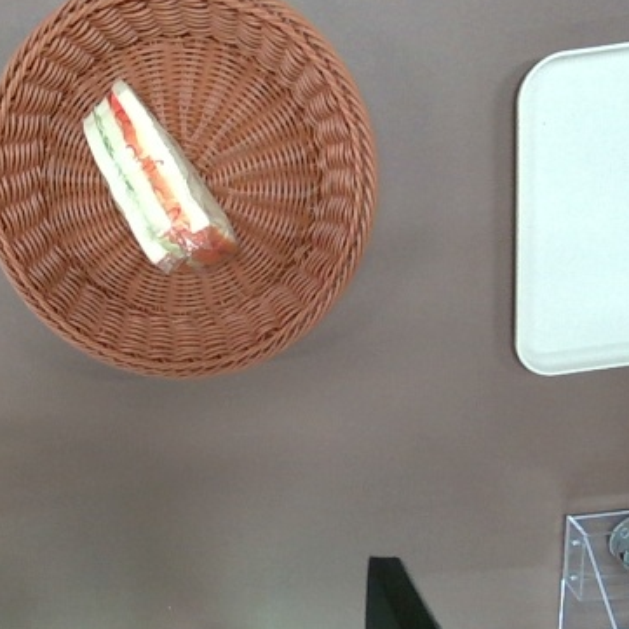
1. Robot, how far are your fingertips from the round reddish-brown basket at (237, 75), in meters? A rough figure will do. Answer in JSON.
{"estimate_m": 0.43}
